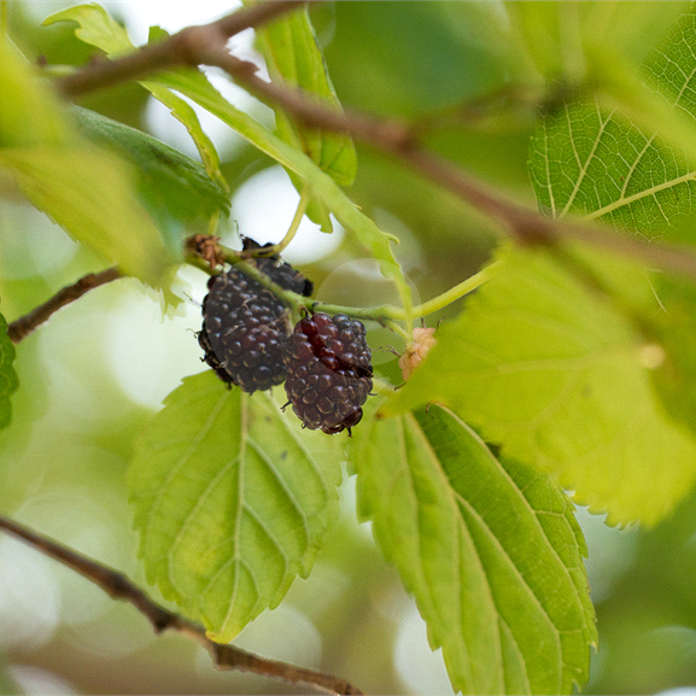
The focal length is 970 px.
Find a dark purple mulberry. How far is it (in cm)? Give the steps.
Position in the image: (249, 323)
Edges: (238, 384), (265, 245)
Size in the image = √((265 − 238)² + (384 − 245)²) = 142 px
Physical size ≈ 1.8 cm
Depth = focal length × physical size / size in the image = 970 × 1.8 / 142 = 12.3 cm
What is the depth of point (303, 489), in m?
0.135
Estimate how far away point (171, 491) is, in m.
0.132
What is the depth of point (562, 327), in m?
0.077
